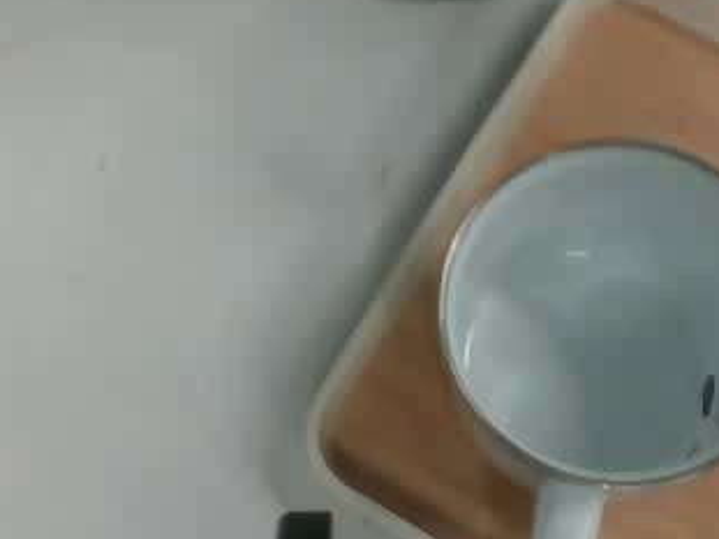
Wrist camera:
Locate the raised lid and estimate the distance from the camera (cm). not in frame
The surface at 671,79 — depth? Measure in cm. approx. 43.5 cm
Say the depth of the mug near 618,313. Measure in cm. approx. 39.6 cm
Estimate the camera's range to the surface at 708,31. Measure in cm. approx. 44.0 cm
